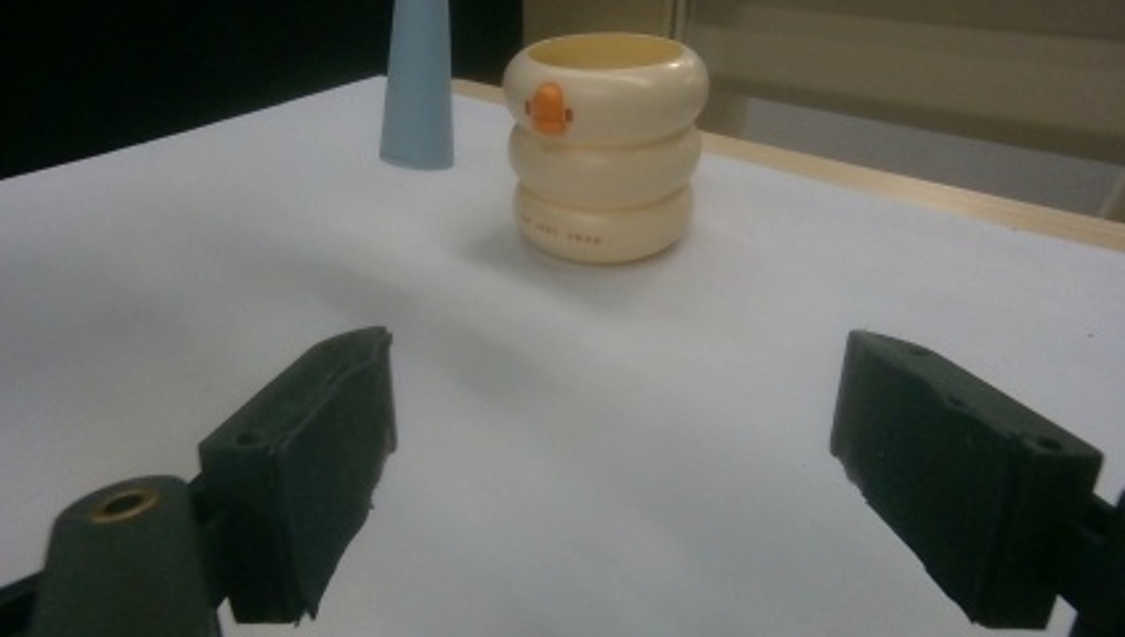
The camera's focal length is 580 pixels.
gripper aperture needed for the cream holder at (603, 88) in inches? 3.8
